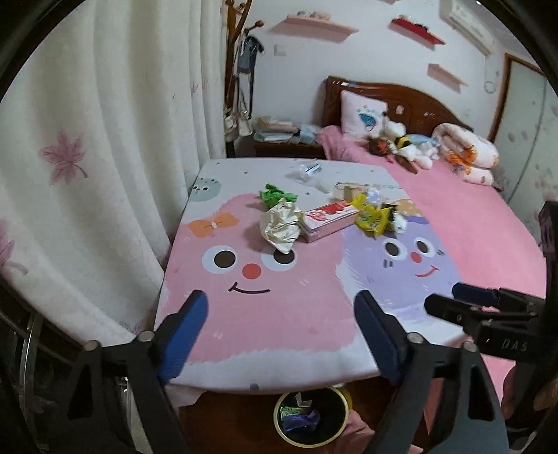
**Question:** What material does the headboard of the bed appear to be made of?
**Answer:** Dark brown wood

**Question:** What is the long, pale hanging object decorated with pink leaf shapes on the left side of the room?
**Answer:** A curtain

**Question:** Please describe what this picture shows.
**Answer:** A bedroom is shown with a cartoon-patterned table holding several crumpled items and a box, a round bin on the floor beneath its near edge, a pink-covered bed with plush toys to the right, and dark gripper parts in the foreground.

**Question:** The trash bin at x=311, y=419 — depth, in cm? Round it. Return JSON.
**Answer:** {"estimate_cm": 57}

